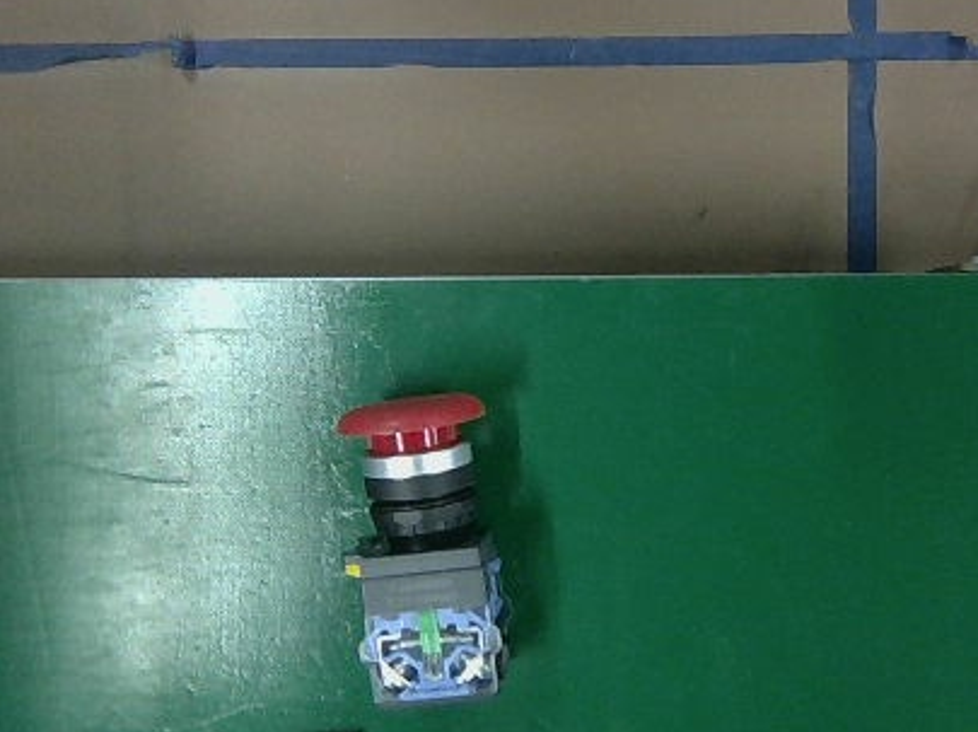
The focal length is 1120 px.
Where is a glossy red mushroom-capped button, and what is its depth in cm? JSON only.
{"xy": [404, 426], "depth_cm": 29.7}
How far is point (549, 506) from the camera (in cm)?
31.8
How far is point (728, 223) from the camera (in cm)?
38.5
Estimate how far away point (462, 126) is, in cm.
38.7
